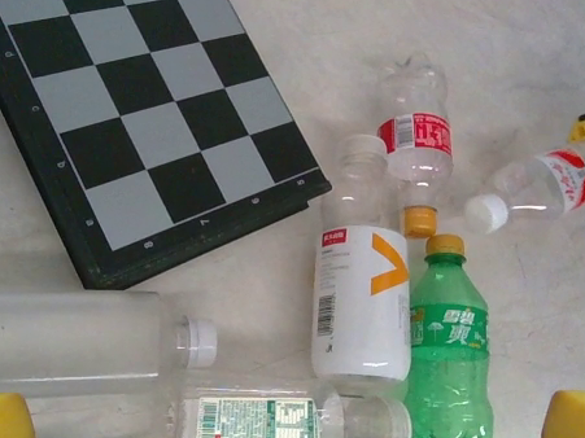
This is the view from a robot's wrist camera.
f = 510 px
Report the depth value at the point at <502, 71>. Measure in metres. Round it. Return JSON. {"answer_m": 0.58}
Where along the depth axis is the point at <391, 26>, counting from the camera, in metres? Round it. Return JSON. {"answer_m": 0.53}
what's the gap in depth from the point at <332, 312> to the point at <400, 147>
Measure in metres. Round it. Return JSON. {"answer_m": 0.08}
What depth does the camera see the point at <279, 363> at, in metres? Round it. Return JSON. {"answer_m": 0.36}
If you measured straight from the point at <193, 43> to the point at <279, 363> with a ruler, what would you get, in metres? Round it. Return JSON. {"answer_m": 0.24}
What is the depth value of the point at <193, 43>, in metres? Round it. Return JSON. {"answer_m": 0.37}
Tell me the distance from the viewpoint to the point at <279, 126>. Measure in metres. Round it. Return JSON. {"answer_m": 0.38}
